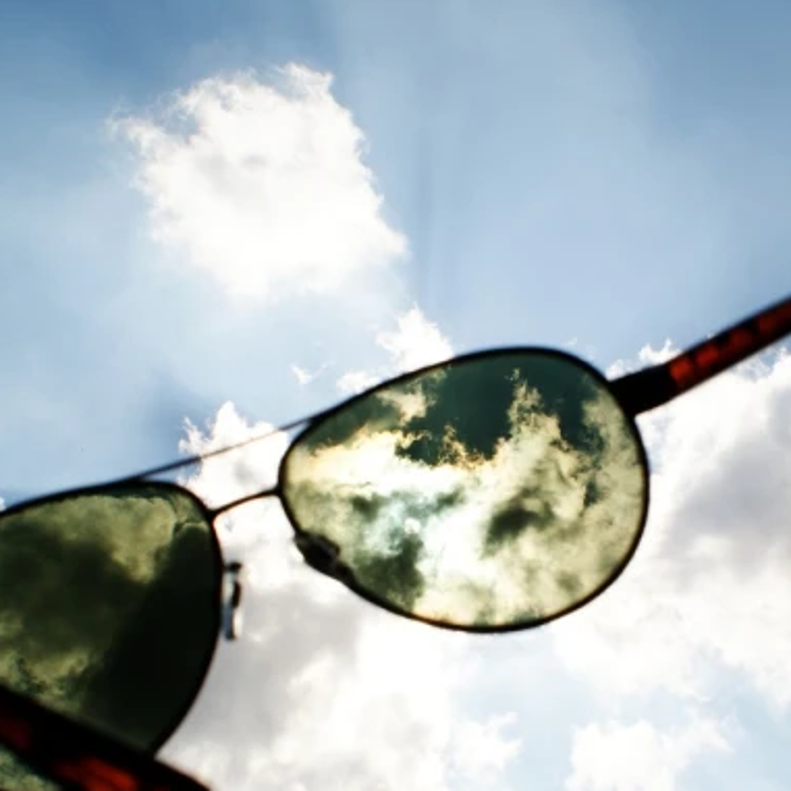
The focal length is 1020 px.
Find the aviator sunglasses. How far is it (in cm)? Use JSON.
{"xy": [364, 517], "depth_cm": 17.8}
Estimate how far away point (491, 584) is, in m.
0.176
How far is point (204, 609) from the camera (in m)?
0.166
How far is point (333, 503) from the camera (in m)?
0.178
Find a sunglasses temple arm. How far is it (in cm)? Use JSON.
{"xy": [789, 322], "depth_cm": 15.4}
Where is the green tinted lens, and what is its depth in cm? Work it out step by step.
Location: (474, 488)
Opposite edges: (287, 501), (644, 480)
Apparent size = sqrt((644 - 287)^2 + (501 - 480)^2) = 358 px
Actual size ≈ 6.2 cm
Distance from the camera = focal length * actual size / apparent size = 1020 * 6.2 / 358 = 17.7 cm
